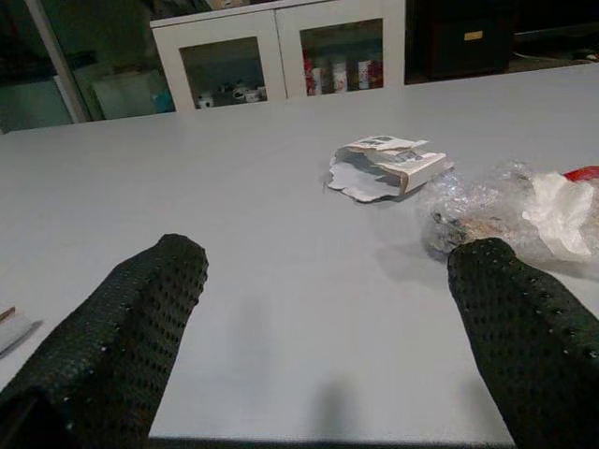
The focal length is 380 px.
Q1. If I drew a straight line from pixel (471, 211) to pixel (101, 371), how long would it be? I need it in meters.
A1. 0.262 m

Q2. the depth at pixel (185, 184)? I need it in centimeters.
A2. 48.3 cm

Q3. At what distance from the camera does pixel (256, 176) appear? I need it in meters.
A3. 0.477 m

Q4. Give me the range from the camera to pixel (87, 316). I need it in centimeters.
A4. 6.4 cm

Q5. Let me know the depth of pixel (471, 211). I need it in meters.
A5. 0.268 m

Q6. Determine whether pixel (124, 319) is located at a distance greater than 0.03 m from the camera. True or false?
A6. true

